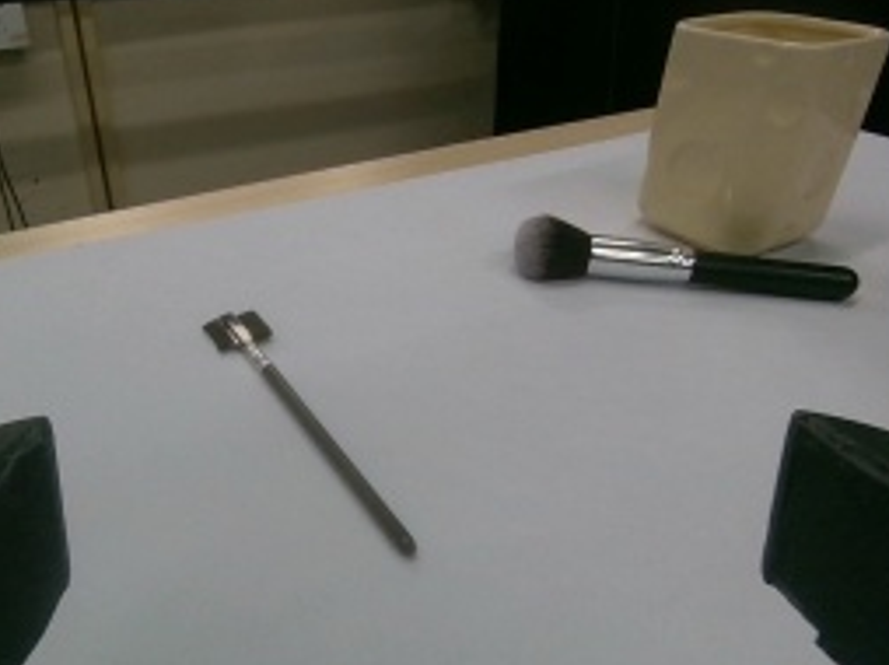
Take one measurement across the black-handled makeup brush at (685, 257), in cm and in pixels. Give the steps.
Actual size ≈ 16.1 cm
Edges: (515, 245), (850, 269)
Size in the image = √((850 − 515)² + (269 − 245)²) = 336 px
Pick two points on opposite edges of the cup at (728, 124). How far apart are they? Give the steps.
Actual size ≈ 9.6 cm
Edges: (655, 109), (847, 150)
Size in the image = √((847 − 655)² + (150 − 109)²) = 196 px
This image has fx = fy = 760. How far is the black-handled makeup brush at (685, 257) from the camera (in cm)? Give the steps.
Depth = focal length × actual size ÷ size in the image = 760 × 16.1 ÷ 336 = 36.4 cm
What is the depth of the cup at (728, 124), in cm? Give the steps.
Depth = focal length × actual size ÷ size in the image = 760 × 9.6 ÷ 196 = 37.2 cm
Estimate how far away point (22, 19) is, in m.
1.276
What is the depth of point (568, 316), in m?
0.361
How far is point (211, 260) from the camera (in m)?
0.412
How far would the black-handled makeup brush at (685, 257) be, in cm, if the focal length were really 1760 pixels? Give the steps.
Depth = focal length × actual size ÷ size in the image = 1760 × 16.1 ÷ 336 = 84.3 cm
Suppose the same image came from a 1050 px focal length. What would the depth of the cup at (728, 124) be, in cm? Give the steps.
Depth = focal length × actual size ÷ size in the image = 1050 × 9.6 ÷ 196 = 51.4 cm
